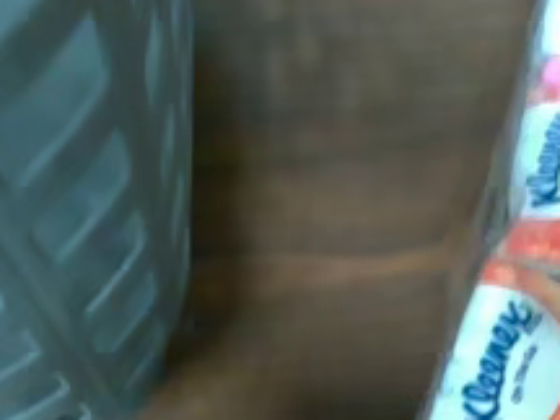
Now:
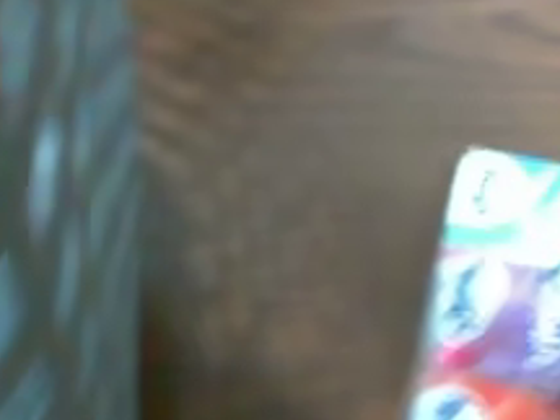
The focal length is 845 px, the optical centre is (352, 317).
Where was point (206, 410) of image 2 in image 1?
[268, 152]
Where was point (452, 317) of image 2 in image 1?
out of view
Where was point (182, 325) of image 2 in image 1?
[242, 59]
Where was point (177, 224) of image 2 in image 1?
out of view
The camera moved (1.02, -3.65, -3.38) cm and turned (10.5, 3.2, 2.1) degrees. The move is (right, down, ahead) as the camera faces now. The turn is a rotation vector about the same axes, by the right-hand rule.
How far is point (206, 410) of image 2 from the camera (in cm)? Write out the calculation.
Same point in image 1: (268, 152)
Lens distortion: small
Corrected for the turn = (268, 152) rotated by (-10.5, -3.2, -2.1) degrees = (219, 312)
Parallax in y = 312 - 410 = -98 px
Pixels from centre = 312 - 317 = -5 px
Depth = (focal length * move down - pixels from centre * move ahead) / parallax = (845 * (-3.65) - (-5) * (-3.38)) / (-98) = (-3084.25 - 16.9) / (-98) = -3101.15 / (-98) = 31.6 cm
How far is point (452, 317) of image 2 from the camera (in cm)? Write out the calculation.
Same point in image 1: out of view, so can't triangulate
Depth by eye: about 26.9 cm
